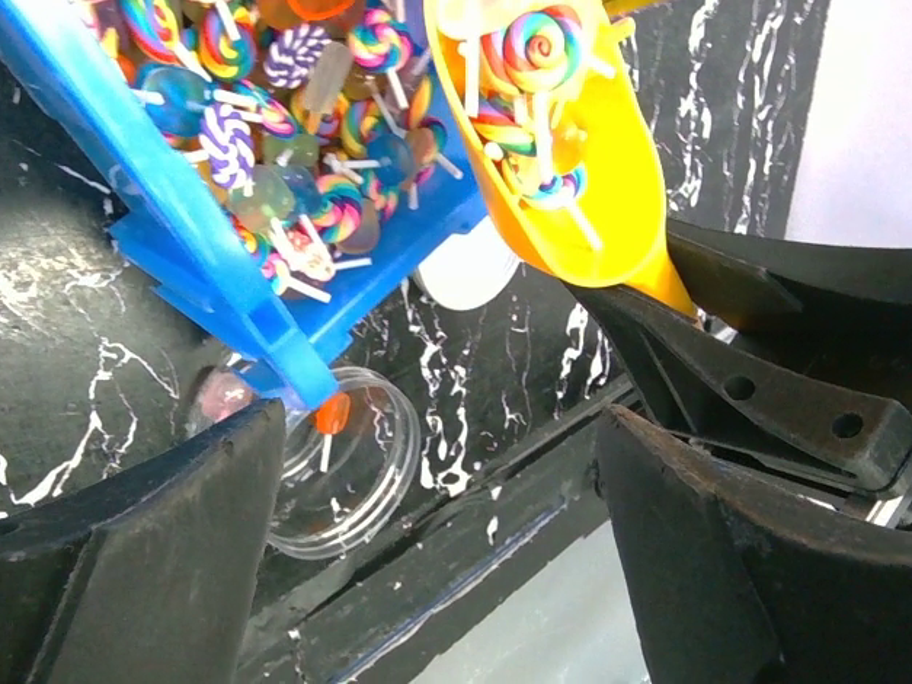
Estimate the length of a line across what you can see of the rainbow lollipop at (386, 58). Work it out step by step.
Actual span ≈ 1.9 cm
Edge pixels: (373, 72), (409, 36)
Span in the image = √((409 - 373)² + (72 - 36)²) = 51 px
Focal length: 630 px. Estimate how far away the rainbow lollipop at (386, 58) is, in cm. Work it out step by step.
Depth = focal length × actual span / span in the image = 630 × 1.9 / 51 = 23.5 cm
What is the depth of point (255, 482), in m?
0.128
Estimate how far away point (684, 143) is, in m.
0.486
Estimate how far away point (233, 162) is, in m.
0.200
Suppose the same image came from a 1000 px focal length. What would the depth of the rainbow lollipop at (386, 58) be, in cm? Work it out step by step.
Depth = focal length × actual span / span in the image = 1000 × 1.9 / 51 = 37.3 cm
